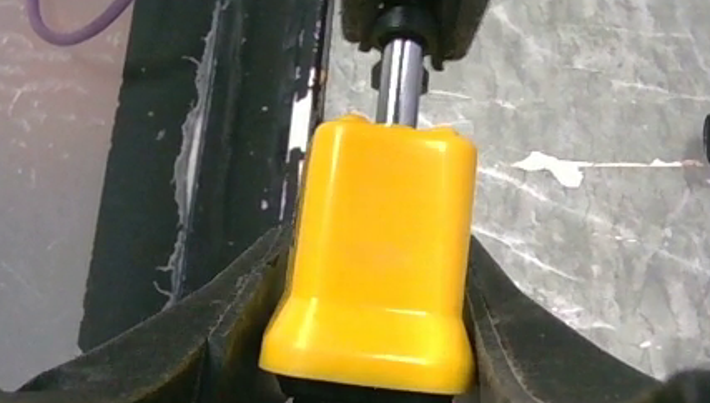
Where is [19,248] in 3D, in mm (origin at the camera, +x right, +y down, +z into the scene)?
(-189, 26, 420)

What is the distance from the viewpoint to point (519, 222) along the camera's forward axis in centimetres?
34.8

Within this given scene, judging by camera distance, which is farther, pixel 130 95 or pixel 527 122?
pixel 130 95

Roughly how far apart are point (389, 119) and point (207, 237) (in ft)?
0.984

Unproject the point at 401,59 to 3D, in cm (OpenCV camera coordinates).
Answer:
(0.7, -2.1, 10.5)

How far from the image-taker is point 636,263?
329 millimetres

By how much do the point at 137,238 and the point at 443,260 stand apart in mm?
330

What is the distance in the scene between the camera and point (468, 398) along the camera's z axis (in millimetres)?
104

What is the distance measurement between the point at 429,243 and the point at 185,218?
31.5 cm

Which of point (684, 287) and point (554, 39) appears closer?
point (684, 287)

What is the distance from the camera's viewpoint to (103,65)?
1.423 feet

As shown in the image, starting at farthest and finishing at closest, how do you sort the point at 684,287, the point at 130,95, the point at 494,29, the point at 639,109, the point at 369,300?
1. the point at 130,95
2. the point at 494,29
3. the point at 639,109
4. the point at 684,287
5. the point at 369,300

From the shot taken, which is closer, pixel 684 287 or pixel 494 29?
pixel 684 287

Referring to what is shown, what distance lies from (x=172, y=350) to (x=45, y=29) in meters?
0.380

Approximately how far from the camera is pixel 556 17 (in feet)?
1.203

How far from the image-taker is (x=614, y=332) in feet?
1.067

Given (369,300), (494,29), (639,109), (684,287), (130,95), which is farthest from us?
(130,95)

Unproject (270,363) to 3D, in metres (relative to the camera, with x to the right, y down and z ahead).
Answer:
(-0.010, 0.020, 0.092)

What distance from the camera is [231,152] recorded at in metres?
0.400

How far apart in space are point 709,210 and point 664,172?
27 mm

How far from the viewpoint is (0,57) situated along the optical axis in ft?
1.501

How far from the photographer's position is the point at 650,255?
328 mm

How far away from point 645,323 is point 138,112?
0.292 metres
